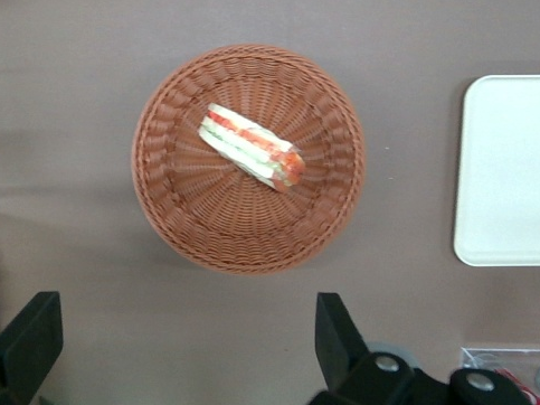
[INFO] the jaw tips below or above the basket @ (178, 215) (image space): below
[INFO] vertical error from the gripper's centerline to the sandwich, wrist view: 1.2cm up
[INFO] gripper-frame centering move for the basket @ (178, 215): 4.8cm to the left / 9.2cm down
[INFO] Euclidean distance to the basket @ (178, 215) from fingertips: 42.7cm
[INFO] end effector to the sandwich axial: 33.7cm
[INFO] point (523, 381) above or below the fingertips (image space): below
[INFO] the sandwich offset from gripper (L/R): 4.6cm to the right
